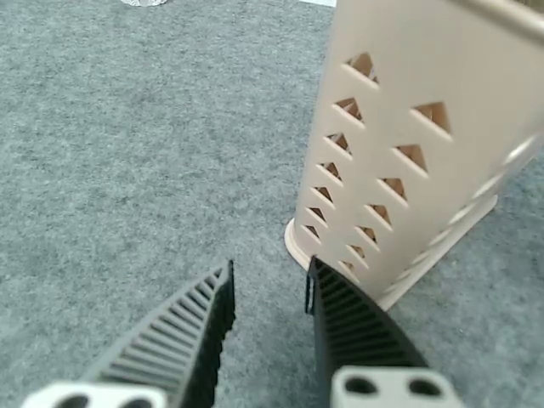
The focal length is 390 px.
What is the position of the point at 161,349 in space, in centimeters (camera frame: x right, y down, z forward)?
(-2.3, 3.4, 8.7)

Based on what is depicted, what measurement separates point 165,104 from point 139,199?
0.073 meters

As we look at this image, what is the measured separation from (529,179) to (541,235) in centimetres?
4.0

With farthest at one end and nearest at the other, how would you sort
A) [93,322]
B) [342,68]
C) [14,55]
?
1. [14,55]
2. [93,322]
3. [342,68]

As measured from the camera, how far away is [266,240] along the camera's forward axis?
0.198 metres

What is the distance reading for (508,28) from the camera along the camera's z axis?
68 mm

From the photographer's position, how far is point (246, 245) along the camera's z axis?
0.642 feet

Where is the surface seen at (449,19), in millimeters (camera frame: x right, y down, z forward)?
(36, -35, 76)

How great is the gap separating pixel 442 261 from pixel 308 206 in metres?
0.093

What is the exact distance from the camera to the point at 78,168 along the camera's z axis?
8.25 inches

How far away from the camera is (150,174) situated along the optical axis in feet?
0.697

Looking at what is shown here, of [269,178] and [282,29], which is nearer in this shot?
[269,178]

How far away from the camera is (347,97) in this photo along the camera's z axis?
109 millimetres

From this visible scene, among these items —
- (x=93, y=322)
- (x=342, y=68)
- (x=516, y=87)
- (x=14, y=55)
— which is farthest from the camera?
(x=14, y=55)

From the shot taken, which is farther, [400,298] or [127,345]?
[400,298]

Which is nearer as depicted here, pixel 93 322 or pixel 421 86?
pixel 421 86

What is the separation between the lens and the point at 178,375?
8.0 centimetres

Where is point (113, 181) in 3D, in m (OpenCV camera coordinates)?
(-0.080, -0.010, 0.208)

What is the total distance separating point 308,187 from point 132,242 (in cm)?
9.4

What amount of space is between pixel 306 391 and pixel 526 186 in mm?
192

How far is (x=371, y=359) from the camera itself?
8.3cm

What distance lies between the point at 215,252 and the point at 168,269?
24 mm

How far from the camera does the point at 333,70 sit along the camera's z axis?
107 millimetres
